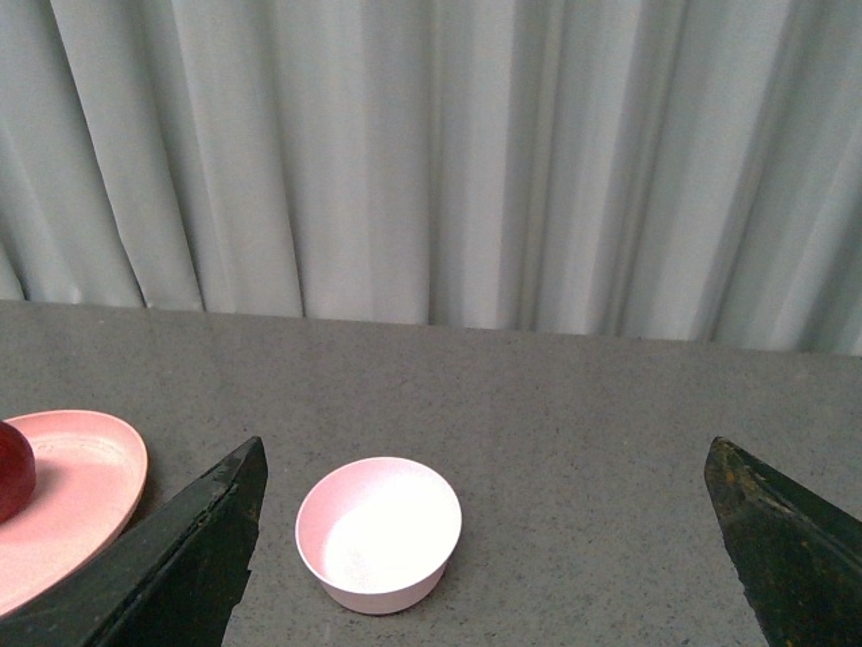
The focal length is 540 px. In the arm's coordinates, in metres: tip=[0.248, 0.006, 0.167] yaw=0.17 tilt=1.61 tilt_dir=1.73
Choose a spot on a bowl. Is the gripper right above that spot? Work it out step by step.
Bowl: at (379, 533)
Spot straight below the gripper: below the picture
Gap right in the picture ≈ -0.055 m
Gap up in the picture ≈ 0.234 m
Picture right, in the arm's axes = (cos(yaw), sin(yaw)) = (cos(0.17), sin(0.17)) = (0.986, 0.169)
Picture up, in the arm's axes = (-sin(yaw), cos(yaw)) = (-0.169, 0.986)
Move = gap right × picture right + gap up × picture up = -0.055 × (0.986, 0.169) + 0.234 × (-0.169, 0.986) = (-0.094, 0.221) m
Target = tip + move = (0.248, 0.006) + (-0.094, 0.221) = (0.154, 0.227) m
Distance to move = √((-0.094)² + 0.221²) = 0.240 m
Lined up (within 0.02 m)? 0.240 ≥ 0.02, so no
